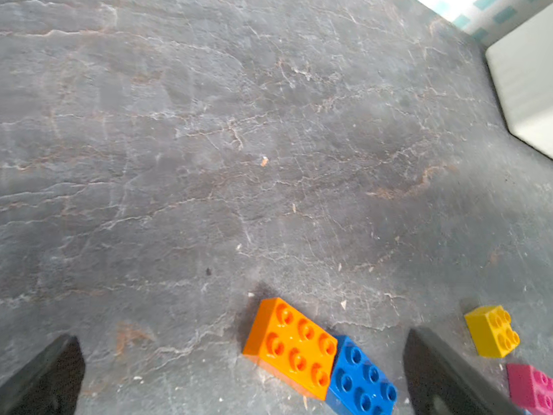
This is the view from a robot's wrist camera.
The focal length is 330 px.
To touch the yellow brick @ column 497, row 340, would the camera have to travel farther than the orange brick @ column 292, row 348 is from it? yes
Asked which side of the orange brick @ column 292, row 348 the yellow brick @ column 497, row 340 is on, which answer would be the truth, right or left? right
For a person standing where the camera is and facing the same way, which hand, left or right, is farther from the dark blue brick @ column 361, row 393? left
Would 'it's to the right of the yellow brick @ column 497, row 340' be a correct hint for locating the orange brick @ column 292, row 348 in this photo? no
